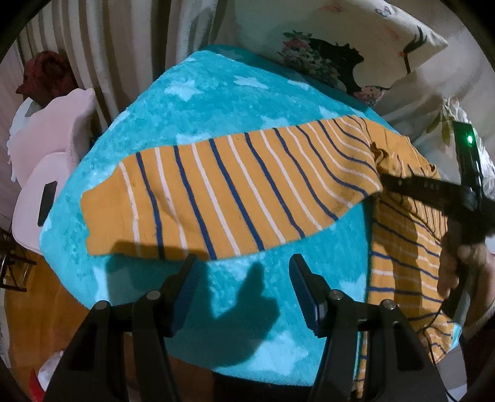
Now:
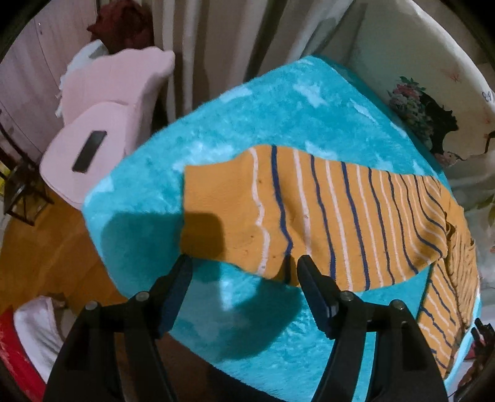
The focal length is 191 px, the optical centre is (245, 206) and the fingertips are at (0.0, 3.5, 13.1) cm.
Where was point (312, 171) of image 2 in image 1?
[177, 158]
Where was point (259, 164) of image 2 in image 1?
[128, 171]
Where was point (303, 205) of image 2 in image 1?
[165, 190]
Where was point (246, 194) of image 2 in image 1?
[123, 198]
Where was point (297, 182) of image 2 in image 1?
[159, 174]
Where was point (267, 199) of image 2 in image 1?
[141, 196]
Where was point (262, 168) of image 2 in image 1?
[132, 174]
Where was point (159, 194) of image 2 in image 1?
[75, 218]
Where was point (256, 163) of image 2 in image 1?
[125, 172]
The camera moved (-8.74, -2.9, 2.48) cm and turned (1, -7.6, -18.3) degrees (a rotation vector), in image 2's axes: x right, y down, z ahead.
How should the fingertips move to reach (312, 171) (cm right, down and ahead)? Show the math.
In image 1: (177, 158)
Lens distortion: too large to triangulate
Depth ~ 16.1 cm
Right of the camera ~ 6.0 cm
Down from the camera ~ -3.2 cm
From the fingertips = (right, down, depth) - fingertips = (6.0, -3.2, 16.1) - (0.0, 3.5, 13.1) = (6.0, -6.7, 3.0) cm
Between the fingers? no
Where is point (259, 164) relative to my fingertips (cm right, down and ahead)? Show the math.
In image 1: (128, 171)
Lens distortion: too large to triangulate
Depth ~ 14.6 cm
Right of the camera ~ 1.1 cm
Down from the camera ~ -3.4 cm
From the fingertips = (right, down, depth) - fingertips = (1.1, -3.4, 14.6) - (0.0, 3.5, 13.1) = (1.1, -6.9, 1.5) cm
Between the fingers? no
